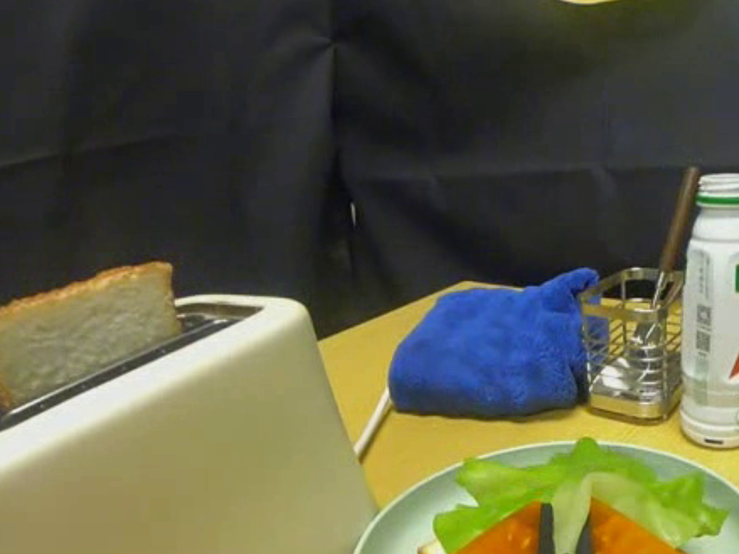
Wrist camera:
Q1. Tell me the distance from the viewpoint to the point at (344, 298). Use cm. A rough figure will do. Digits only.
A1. 117

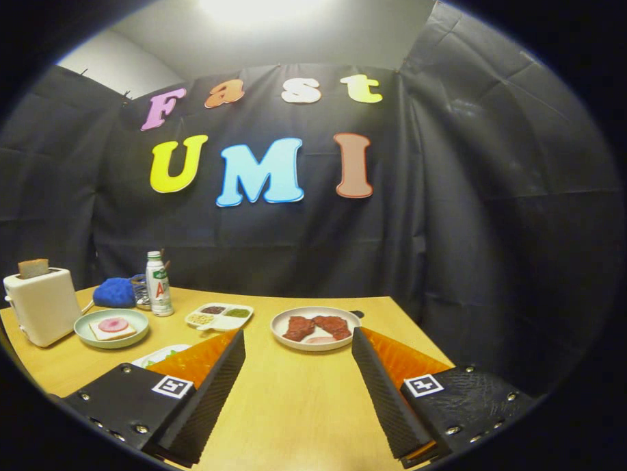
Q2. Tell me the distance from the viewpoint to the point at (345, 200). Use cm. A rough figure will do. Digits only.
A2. 69

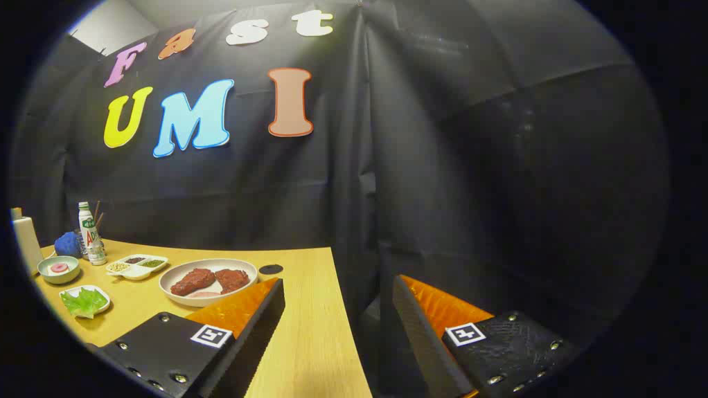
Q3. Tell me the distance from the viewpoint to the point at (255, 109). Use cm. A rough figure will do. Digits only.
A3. 61

